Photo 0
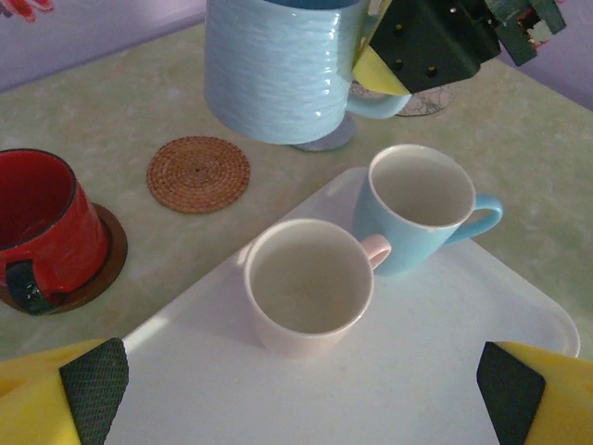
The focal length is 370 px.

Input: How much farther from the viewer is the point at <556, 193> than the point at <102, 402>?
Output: Approximately 34.4 centimeters.
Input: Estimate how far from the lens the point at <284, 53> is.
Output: Approximately 18.9 centimeters.
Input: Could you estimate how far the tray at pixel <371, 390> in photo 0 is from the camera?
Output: Approximately 28.7 centimeters.
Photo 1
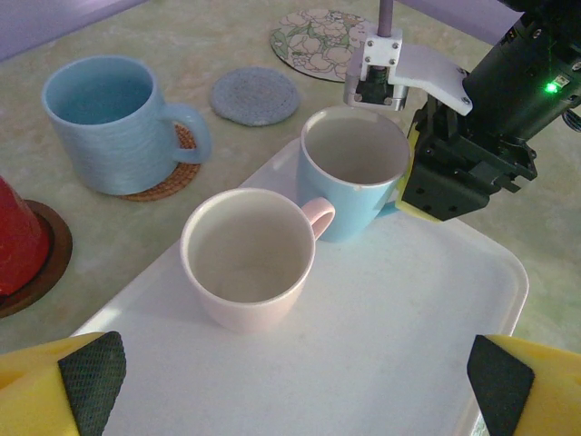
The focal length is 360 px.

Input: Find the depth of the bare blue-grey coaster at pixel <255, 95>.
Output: Approximately 43.5 centimeters.
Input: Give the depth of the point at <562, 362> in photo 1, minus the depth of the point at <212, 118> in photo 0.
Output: -37.1 centimeters.
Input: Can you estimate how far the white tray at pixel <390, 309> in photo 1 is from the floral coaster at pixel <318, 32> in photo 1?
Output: Approximately 42.4 centimeters.
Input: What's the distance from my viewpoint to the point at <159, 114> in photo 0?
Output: Approximately 43.8 centimeters.
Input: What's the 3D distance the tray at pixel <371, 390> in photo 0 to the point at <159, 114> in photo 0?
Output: Approximately 37.8 centimeters.
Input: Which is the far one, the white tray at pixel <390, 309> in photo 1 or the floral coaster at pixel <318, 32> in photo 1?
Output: The floral coaster.
